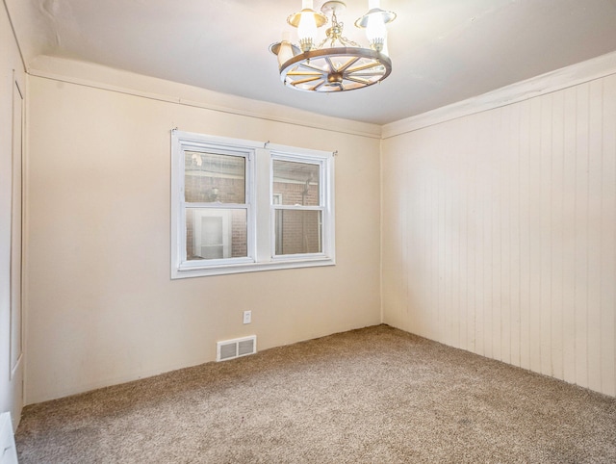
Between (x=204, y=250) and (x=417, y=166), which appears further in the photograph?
(x=417, y=166)

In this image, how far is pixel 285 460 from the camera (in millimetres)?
1830

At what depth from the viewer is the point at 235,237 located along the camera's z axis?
3.39 m

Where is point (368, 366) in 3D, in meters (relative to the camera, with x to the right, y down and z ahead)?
(0.53, 1.17, 3.04)

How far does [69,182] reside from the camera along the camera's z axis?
254cm

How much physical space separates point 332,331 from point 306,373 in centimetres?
105

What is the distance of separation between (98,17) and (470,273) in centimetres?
350

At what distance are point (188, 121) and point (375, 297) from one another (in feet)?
9.37

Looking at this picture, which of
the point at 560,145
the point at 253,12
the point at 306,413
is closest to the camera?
the point at 253,12

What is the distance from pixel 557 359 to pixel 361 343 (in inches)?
65.7

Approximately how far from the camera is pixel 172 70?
268 centimetres

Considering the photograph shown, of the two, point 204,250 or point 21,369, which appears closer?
point 21,369

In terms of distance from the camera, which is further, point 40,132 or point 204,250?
point 204,250

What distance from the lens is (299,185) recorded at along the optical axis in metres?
3.83

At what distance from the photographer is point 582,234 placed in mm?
2604

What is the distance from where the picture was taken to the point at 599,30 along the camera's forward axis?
2.12m

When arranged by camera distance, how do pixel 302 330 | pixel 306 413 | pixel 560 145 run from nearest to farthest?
pixel 306 413, pixel 560 145, pixel 302 330

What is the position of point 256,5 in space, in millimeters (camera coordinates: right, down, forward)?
(-277, -1218, 1871)

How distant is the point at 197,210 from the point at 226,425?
1793mm

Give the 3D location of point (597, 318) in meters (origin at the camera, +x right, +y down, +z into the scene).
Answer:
(2.11, 0.63, 2.54)

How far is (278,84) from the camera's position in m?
2.94

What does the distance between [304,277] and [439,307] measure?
4.75 ft

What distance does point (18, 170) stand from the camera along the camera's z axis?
86.7 inches
